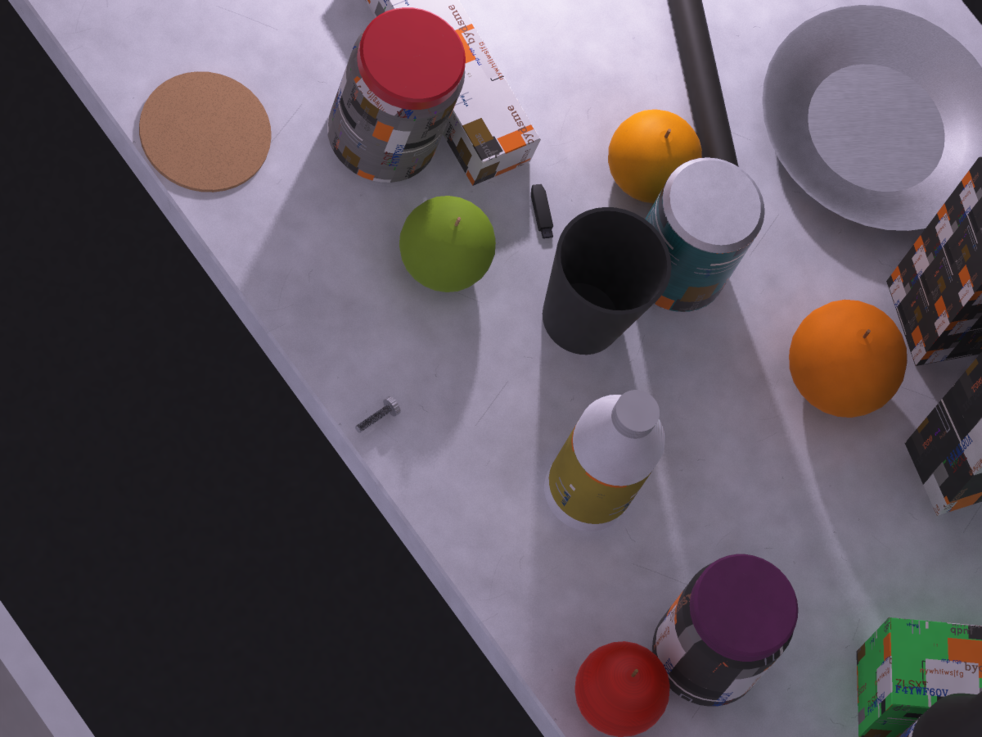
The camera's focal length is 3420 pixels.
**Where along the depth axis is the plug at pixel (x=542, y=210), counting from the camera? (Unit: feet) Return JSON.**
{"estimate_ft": 8.1}

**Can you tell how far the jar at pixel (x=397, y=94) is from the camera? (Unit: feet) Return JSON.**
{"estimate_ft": 7.7}

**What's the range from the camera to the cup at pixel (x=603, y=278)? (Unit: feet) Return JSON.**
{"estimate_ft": 8.1}

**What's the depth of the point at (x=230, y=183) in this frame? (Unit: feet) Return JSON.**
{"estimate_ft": 8.0}

